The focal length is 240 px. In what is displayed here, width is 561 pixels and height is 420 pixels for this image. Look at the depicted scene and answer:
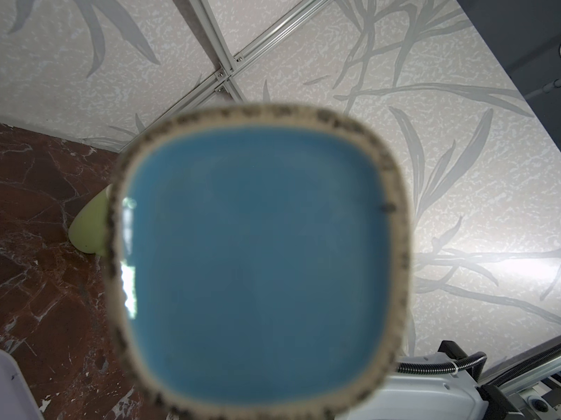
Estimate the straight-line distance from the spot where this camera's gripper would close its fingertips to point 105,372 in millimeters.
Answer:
360

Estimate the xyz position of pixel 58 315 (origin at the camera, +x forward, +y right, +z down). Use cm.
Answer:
(29.2, -29.9, 13.3)

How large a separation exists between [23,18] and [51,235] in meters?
0.293

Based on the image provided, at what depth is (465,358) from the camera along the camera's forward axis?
0.341 meters

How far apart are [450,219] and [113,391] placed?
78.8cm

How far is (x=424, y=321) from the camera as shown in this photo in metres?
0.671

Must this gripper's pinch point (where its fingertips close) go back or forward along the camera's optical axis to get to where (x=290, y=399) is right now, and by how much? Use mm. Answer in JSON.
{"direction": "back", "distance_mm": 18}

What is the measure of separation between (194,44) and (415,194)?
2.147 feet

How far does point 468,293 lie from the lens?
66.2cm

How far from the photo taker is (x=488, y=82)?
0.639 meters

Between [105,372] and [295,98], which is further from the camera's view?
[295,98]

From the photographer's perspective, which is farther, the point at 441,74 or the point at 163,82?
the point at 441,74

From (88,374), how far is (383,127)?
764 millimetres

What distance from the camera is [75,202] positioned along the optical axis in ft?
1.338

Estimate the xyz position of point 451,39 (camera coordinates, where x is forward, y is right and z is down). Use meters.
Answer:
(0.641, 0.432, -0.407)

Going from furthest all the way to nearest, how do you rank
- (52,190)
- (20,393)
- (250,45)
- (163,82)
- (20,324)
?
(250,45)
(163,82)
(52,190)
(20,324)
(20,393)

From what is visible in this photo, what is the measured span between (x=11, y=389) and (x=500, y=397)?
0.539 meters

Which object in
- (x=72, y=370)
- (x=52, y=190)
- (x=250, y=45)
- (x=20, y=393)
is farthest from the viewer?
(x=250, y=45)

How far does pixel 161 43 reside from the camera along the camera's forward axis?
1.553 feet

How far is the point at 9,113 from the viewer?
38.5 cm

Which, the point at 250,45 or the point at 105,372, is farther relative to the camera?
the point at 250,45

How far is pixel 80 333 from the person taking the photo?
306 millimetres

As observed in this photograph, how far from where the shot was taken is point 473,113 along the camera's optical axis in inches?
25.37

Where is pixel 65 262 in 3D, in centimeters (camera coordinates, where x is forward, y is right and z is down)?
(33.6, -33.2, 7.6)

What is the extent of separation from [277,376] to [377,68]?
75.0 cm

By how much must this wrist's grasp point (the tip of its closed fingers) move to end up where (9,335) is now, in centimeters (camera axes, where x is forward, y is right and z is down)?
(14.6, -29.6, 8.2)

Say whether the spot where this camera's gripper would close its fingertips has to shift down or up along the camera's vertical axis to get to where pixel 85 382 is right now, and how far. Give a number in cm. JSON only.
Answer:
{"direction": "down", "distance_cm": 15.8}
